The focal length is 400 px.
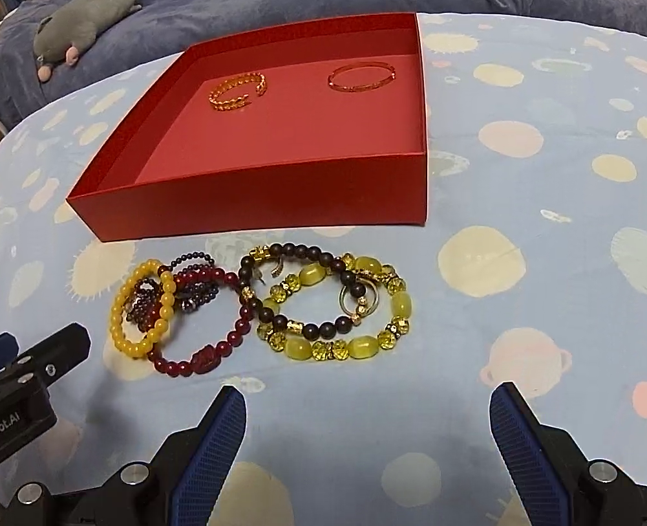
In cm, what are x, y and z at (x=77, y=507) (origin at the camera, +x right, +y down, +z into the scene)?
(-5.8, 5.3, 6.5)

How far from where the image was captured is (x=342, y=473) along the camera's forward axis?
150 mm

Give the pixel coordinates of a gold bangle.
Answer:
(238, 92)

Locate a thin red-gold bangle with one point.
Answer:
(364, 76)

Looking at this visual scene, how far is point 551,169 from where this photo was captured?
23.1 cm

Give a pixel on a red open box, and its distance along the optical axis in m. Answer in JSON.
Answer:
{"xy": [262, 192], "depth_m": 0.216}

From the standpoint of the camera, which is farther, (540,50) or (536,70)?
(540,50)

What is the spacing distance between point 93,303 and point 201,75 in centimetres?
28.5

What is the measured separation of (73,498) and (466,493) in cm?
13.9

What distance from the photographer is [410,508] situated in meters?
0.135

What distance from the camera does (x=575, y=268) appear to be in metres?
0.183

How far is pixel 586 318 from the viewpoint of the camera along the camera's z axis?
0.541ft

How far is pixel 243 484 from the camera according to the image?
15.4 cm

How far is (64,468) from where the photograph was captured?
0.171 meters

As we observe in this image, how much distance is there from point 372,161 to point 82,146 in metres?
0.390

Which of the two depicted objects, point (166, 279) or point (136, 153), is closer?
point (166, 279)

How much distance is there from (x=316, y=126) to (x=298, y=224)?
4.28 inches

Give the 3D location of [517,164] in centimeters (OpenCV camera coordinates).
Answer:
(12.7, -6.7, 23.9)

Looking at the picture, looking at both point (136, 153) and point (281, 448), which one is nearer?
point (281, 448)

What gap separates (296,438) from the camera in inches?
6.41
